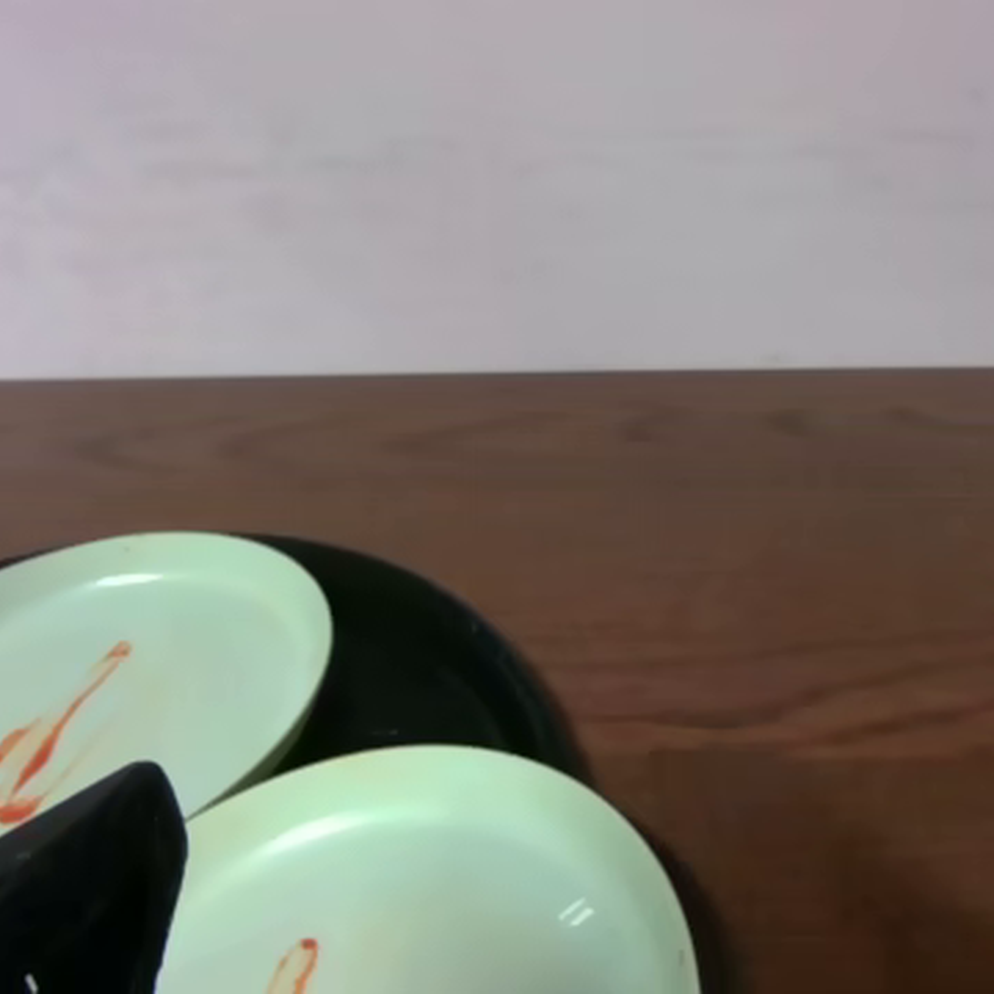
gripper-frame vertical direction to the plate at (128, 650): down
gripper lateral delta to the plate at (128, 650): left 19 centimeters
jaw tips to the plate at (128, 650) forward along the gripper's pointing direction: 23 centimeters
